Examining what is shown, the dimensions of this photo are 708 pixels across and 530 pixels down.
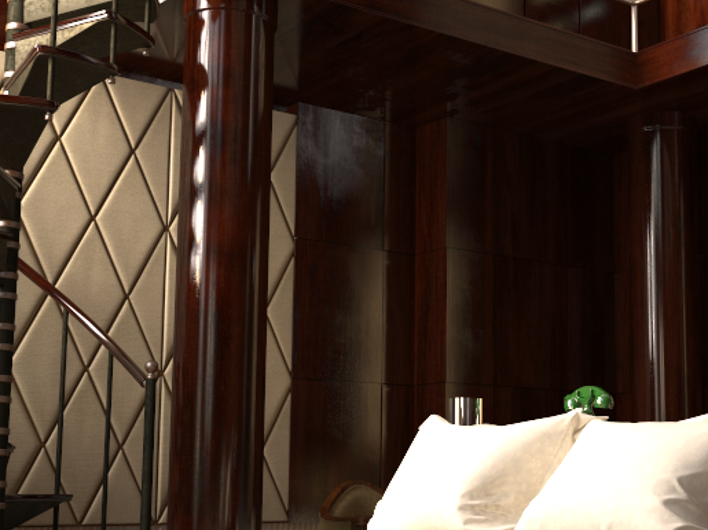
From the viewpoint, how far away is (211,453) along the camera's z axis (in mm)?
3967

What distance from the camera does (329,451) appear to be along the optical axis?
5266mm

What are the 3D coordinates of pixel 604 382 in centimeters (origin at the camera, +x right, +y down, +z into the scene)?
(122, 58, 588)

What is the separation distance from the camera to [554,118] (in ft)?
18.3

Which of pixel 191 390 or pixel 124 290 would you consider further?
pixel 124 290

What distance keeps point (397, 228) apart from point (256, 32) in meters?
1.60

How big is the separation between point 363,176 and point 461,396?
1.09 meters

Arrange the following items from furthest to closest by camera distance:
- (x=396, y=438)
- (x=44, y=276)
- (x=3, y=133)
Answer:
1. (x=396, y=438)
2. (x=44, y=276)
3. (x=3, y=133)

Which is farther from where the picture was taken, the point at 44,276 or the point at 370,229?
the point at 370,229

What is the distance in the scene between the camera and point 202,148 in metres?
4.16

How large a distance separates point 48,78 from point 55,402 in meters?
1.39

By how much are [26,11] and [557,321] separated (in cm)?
281

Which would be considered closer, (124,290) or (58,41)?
(58,41)

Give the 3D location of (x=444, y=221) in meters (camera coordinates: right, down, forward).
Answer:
(0.41, -0.20, 5.50)

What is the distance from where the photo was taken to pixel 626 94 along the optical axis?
5.19 metres

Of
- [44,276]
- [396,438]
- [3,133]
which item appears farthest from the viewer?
[396,438]

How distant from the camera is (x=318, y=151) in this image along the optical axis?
5459mm

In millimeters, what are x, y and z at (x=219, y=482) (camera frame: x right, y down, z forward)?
(-430, 700, 3950)

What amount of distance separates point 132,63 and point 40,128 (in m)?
1.21

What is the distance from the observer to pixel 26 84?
396 centimetres

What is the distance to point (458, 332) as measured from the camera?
543 centimetres

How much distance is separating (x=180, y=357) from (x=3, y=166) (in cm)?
84

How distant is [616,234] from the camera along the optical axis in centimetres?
605
